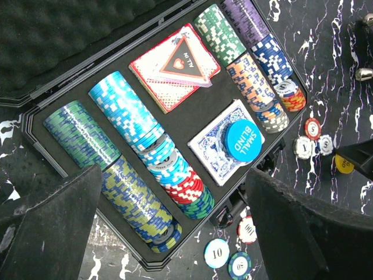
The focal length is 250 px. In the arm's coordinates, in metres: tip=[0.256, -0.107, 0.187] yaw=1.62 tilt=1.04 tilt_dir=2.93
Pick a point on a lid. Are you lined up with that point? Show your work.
Lid: pixel (20, 35)
Going straight down, the gripper lands at: (128, 171)
Error right in the picture: about -0.097 m
Error up in the picture: about 0.116 m
Picture right, in the arm's axes = (cos(yaw), sin(yaw)) = (cos(1.62), sin(1.62)) = (-0.049, 0.999)
Picture up, in the arm's axes = (-sin(yaw), cos(yaw)) = (-0.999, -0.049)
Move = error right * picture right + error up * picture up = -0.097 * (-0.049, 0.999) + 0.116 * (-0.999, -0.049) = (-0.111, -0.103) m
Goal = tip + move = (0.256, -0.107) + (-0.111, -0.103) = (0.145, -0.210) m
Distance to move = sqrt((-0.111)^2 + (-0.103)^2) = 0.151 m
Lined up (within 0.02 m)? 0.151 >= 0.02, so no
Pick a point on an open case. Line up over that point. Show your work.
Open case: pixel (206, 108)
Going straight down, the gripper lands at: (128, 171)
Error right in the picture: about 0.095 m
Error up in the picture: about 0.074 m
Picture right, in the arm's axes = (cos(yaw), sin(yaw)) = (cos(1.62), sin(1.62)) = (-0.049, 0.999)
Picture up, in the arm's axes = (-sin(yaw), cos(yaw)) = (-0.999, -0.049)
Move = error right * picture right + error up * picture up = 0.095 * (-0.049, 0.999) + 0.074 * (-0.999, -0.049) = (-0.079, 0.091) m
Goal = tip + move = (0.256, -0.107) + (-0.079, 0.091) = (0.177, -0.016) m
Distance to move = sqrt((-0.079)^2 + 0.091^2) = 0.121 m
Already lined up (within 0.02 m)? 0.121 >= 0.02, so no
